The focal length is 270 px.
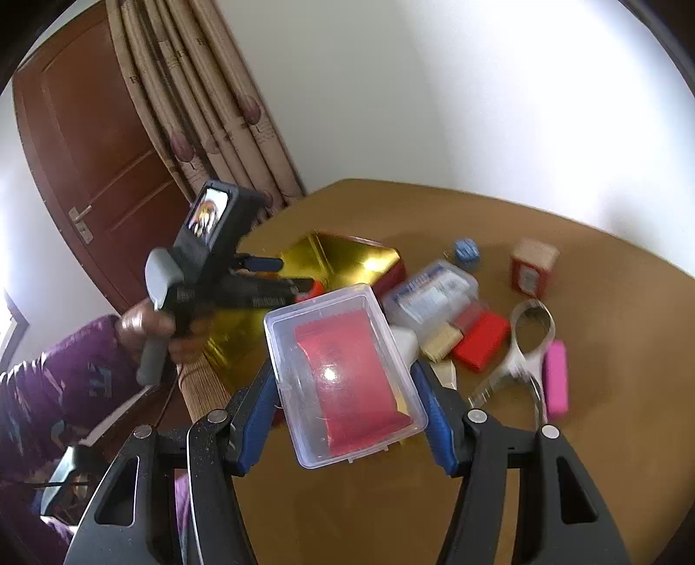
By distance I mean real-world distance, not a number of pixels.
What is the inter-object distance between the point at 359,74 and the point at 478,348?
60.7 cm

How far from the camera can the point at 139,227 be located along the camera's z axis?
869 mm

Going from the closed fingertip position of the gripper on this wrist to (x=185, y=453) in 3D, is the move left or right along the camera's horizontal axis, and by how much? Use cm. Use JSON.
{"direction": "left", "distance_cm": 4.8}

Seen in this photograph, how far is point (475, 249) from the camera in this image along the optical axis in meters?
0.301

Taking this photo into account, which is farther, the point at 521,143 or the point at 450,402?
the point at 521,143

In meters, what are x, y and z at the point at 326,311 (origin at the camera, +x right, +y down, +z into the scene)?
(-0.008, 0.007, 0.109)

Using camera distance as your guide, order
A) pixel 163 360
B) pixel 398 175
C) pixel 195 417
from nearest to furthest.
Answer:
pixel 163 360 → pixel 195 417 → pixel 398 175

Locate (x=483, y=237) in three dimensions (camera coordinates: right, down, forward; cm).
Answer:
(19.9, -8.3, 34.7)

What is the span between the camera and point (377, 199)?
552 mm

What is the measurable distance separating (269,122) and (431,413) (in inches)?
44.35

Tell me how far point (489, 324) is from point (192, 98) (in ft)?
3.792

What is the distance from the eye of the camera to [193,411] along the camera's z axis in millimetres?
279

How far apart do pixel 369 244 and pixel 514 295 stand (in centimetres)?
18.4

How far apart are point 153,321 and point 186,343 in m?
0.047

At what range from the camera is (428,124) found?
439 mm

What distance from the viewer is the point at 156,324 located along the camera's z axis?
17.5 cm

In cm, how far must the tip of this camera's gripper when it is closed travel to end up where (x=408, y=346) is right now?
10.9

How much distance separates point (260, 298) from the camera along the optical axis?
0.225 metres

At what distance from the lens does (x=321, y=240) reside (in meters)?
0.395

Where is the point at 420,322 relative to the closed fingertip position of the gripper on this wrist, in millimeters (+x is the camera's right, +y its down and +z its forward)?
(67, -10, 110)

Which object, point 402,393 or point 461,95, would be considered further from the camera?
point 461,95

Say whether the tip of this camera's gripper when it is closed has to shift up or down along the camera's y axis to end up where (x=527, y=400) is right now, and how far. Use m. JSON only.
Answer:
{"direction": "down", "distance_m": 0.053}

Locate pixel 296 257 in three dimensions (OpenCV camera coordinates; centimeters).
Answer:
(-7.5, -5.6, 39.8)

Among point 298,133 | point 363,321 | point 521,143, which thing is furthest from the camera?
point 298,133

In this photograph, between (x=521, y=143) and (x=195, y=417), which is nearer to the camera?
(x=195, y=417)

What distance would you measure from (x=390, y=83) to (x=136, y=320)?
591 mm

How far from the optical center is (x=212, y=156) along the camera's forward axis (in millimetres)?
832
